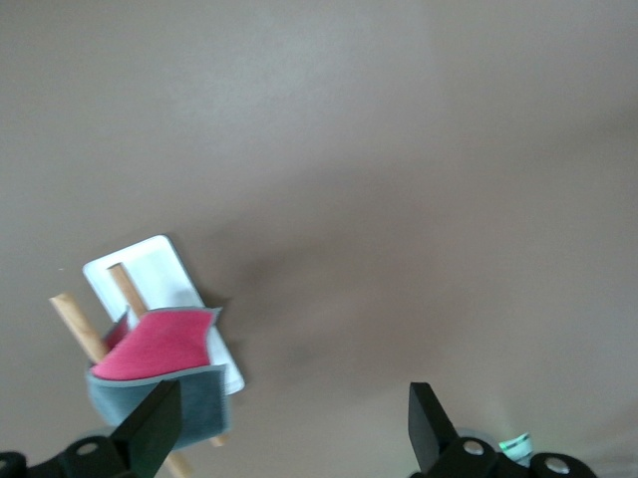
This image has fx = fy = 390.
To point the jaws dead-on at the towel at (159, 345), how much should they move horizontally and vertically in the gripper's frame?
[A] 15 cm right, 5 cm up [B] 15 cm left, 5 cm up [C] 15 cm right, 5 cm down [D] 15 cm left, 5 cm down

D

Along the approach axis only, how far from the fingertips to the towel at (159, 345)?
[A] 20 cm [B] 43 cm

A

